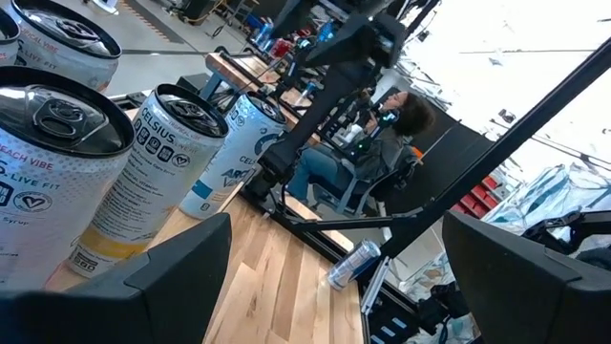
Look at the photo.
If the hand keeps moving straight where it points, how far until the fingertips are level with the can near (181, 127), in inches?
3.4 inches
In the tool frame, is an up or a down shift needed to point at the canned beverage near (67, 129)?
Up
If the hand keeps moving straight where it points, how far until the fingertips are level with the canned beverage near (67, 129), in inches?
0.8 inches
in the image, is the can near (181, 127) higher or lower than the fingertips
Higher
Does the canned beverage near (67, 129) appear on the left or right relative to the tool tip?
Left
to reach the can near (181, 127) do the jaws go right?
Nope
